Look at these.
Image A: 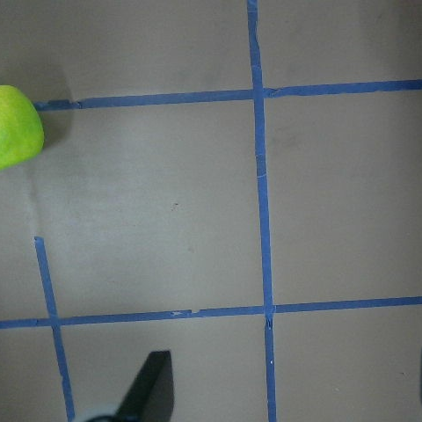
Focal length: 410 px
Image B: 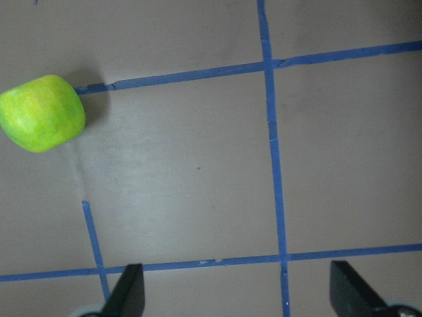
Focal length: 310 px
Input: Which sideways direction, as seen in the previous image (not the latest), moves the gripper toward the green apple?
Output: Left.
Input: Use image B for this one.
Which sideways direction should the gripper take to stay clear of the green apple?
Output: Right.
